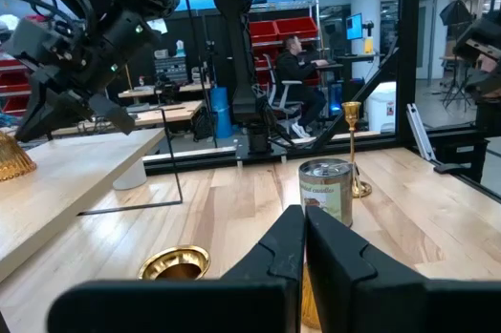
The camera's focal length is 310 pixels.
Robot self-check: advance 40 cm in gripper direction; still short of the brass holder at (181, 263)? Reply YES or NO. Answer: NO
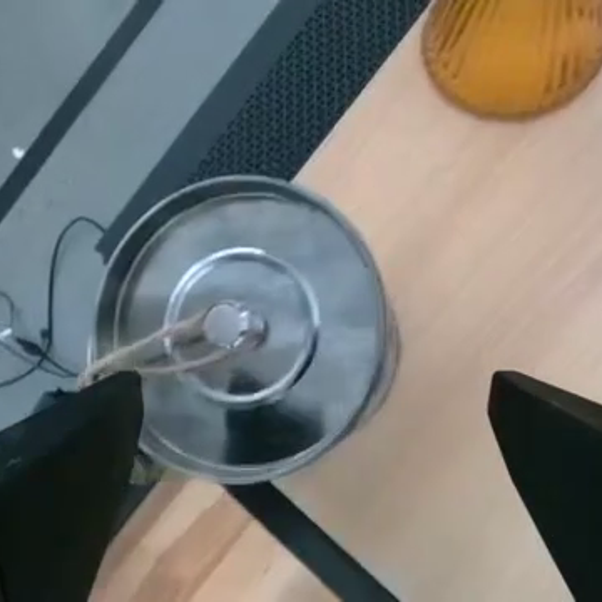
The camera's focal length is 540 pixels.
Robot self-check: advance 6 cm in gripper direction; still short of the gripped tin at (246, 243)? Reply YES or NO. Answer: NO
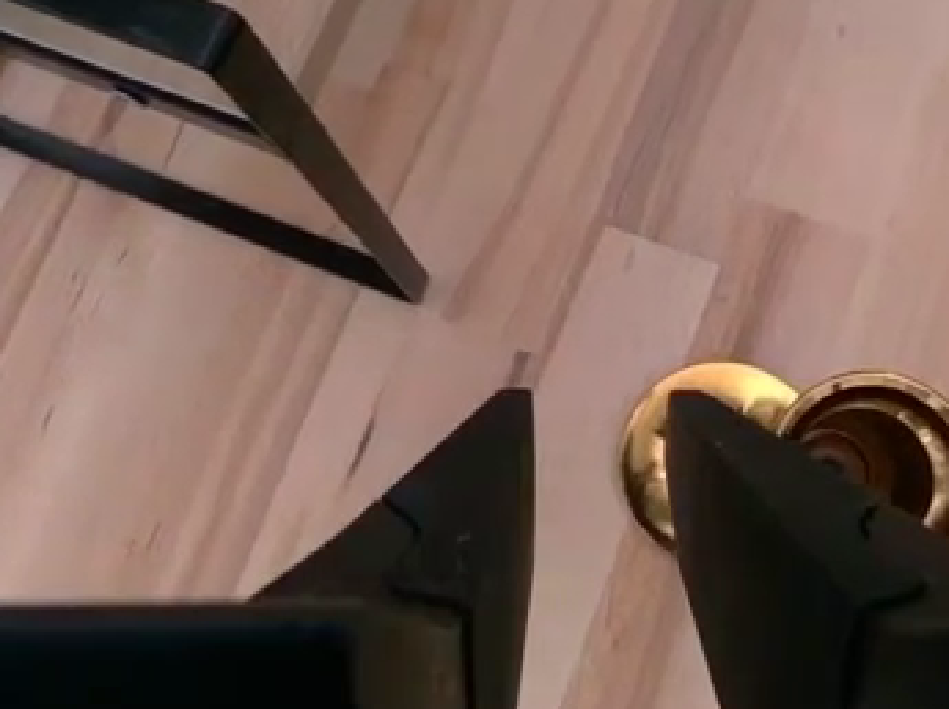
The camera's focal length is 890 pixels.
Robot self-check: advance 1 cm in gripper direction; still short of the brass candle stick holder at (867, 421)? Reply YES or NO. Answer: YES
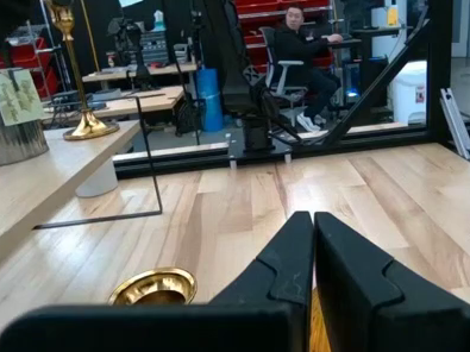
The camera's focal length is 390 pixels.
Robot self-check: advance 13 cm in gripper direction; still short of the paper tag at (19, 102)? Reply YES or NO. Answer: YES
